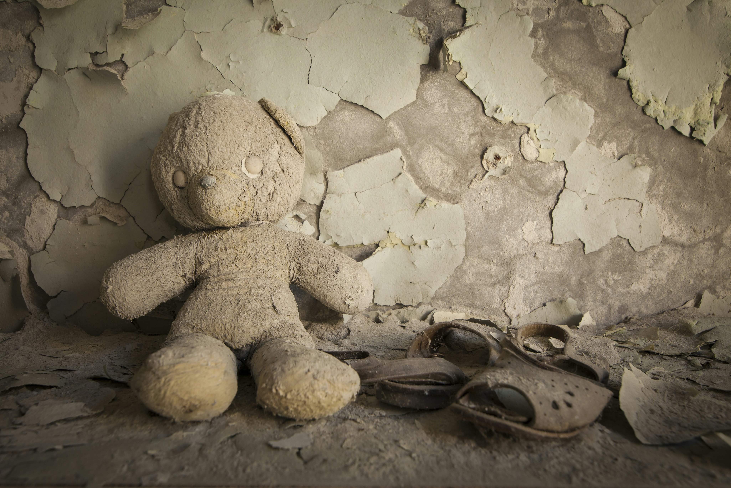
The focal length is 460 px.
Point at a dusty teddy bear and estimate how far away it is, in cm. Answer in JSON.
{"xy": [235, 270], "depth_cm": 47.9}
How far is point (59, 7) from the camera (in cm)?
55.0
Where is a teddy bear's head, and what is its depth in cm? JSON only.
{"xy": [228, 162], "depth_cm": 46.8}
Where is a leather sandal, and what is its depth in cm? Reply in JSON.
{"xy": [417, 369], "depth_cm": 41.4}
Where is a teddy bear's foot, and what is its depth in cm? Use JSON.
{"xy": [300, 380], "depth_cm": 35.7}
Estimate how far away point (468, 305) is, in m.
0.61
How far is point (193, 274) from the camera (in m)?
0.49
